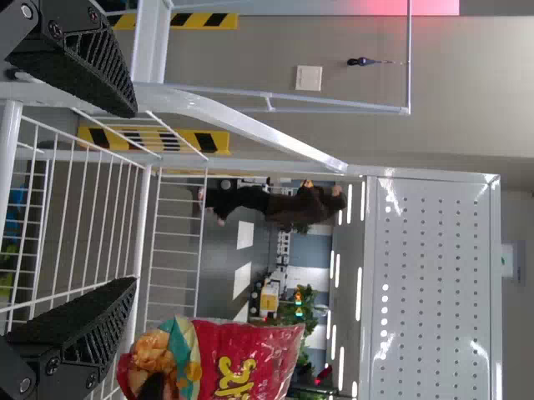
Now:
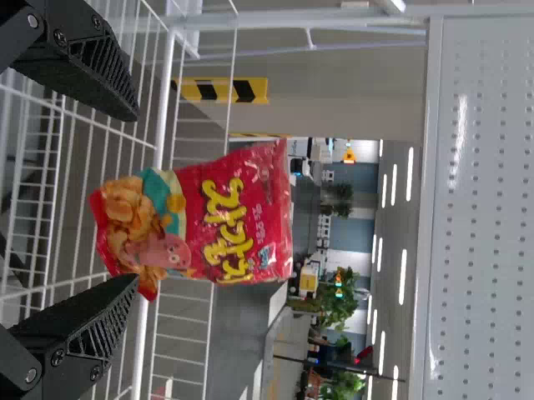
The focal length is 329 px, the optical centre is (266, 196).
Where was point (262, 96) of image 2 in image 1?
[224, 149]
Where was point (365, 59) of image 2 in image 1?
[319, 118]
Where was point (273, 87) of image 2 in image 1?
[233, 140]
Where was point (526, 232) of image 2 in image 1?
[441, 355]
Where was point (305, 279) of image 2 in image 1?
[266, 299]
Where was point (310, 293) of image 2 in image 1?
[271, 313]
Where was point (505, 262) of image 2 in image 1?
[425, 380]
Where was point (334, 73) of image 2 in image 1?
[291, 130]
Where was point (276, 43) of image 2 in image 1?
[237, 99]
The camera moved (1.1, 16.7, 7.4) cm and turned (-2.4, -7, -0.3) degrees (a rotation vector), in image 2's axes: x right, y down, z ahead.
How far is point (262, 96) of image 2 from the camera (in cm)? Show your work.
Same point in image 1: (224, 149)
Lens distortion: small
Without the rotation = (224, 149) rotated by (2.4, 7, 0.3) degrees = (265, 135)
Shift in y = 135 - 96 = 39 px
Pixels from centre = 135 - 196 = -61 px
Depth = (focal length * move down - pixels from centre * move ahead) / shift = (329 * 16.7 - (-61) * 7.4) / 39 = (5494.3 - (-451.4)) / 39 = 5945.7 / 39 = 152.5 cm
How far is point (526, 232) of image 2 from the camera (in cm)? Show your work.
Same point in image 1: (441, 355)
Lens distortion: small
Without the rotation = (441, 355) rotated by (2.4, 7, 0.3) degrees = (491, 351)
Shift in y = 351 - 232 = 119 px
Pixels from centre = 351 - 196 = 155 px
Depth = (focal length * move down - pixels from centre * move ahead) / shift = (329 * 16.7 - 155 * 7.4) / 119 = (5494.3 - 1147) / 119 = 4347.3 / 119 = 36.5 cm
